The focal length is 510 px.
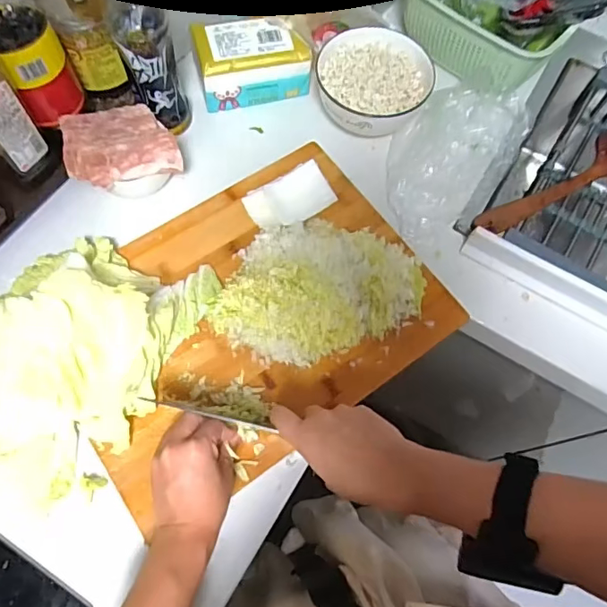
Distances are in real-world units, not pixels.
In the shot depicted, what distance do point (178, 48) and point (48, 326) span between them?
427 mm

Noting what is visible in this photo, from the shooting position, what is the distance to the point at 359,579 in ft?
1.28

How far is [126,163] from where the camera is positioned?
0.59m

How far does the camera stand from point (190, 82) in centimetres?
71.8

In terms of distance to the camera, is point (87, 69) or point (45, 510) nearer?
point (45, 510)

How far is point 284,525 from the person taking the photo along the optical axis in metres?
0.71

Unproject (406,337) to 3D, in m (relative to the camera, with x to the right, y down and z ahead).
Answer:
(0.116, 0.039, 0.577)

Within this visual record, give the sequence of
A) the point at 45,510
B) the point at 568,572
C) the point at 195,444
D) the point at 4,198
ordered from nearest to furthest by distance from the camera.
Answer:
the point at 568,572 < the point at 195,444 < the point at 45,510 < the point at 4,198

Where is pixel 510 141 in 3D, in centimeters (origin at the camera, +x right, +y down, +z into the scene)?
(27.8, -21.8, 68.5)

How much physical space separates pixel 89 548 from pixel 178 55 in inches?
24.48

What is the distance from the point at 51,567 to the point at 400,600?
335 millimetres

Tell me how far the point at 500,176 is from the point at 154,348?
0.50 metres

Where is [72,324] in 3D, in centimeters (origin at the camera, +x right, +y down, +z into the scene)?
(-23.6, 2.2, 52.3)

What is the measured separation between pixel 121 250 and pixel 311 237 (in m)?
0.22

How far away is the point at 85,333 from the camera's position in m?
0.53

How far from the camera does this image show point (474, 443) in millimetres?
1307

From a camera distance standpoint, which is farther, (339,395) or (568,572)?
(339,395)

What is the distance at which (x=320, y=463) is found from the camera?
0.41 meters

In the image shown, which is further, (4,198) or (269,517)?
(4,198)

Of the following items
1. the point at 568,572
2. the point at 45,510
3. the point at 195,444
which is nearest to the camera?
the point at 568,572

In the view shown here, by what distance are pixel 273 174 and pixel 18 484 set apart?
0.45m

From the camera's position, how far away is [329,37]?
66.8 centimetres

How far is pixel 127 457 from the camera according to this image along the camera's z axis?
1.676ft
